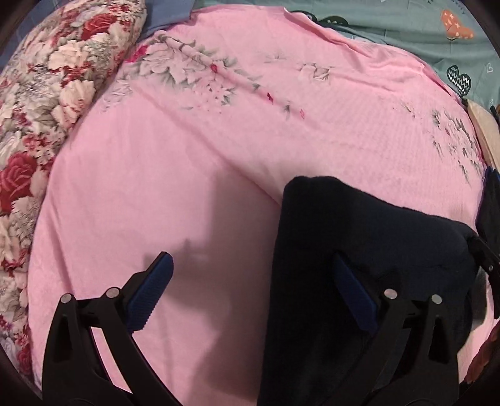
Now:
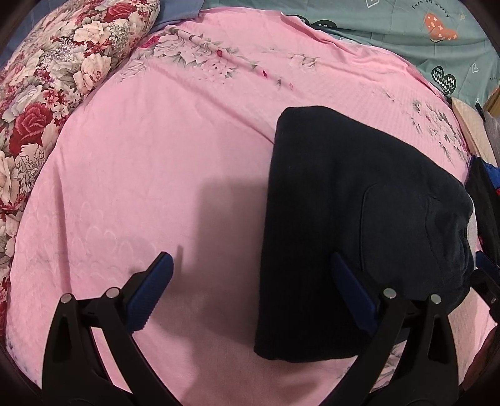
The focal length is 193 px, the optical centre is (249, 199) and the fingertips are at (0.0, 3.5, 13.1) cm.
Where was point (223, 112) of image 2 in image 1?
[219, 159]
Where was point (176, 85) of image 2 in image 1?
[164, 118]
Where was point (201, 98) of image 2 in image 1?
[193, 138]
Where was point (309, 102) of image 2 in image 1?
[323, 135]
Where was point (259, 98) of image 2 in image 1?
[264, 134]
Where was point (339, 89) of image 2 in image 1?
[357, 108]
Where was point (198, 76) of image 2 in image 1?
[190, 103]
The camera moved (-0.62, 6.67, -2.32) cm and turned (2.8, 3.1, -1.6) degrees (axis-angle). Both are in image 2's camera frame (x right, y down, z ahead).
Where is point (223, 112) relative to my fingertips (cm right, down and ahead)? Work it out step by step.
In image 1: (219, 159)
Lens distortion: too large to triangulate
Estimated depth ~ 19.5 cm
Right of the camera ~ -2.9 cm
Down from the camera ~ -9.5 cm
From the fingertips = (right, down, depth) - fingertips = (-2.9, -9.5, 19.5) - (0.0, 3.5, 13.1) = (-2.9, -13.0, 6.4) cm
Would the fingertips close on that exact spot? no
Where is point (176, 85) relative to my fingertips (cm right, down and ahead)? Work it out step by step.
In image 1: (164, 118)
Lens distortion: too large to triangulate
Estimated depth ~ 21.2 cm
Right of the camera ~ -9.9 cm
Down from the camera ~ -15.3 cm
From the fingertips = (right, down, depth) - fingertips = (-9.9, -15.3, 21.2) - (0.0, 3.5, 13.1) = (-9.9, -18.8, 8.1) cm
Would the fingertips close on that exact spot? no
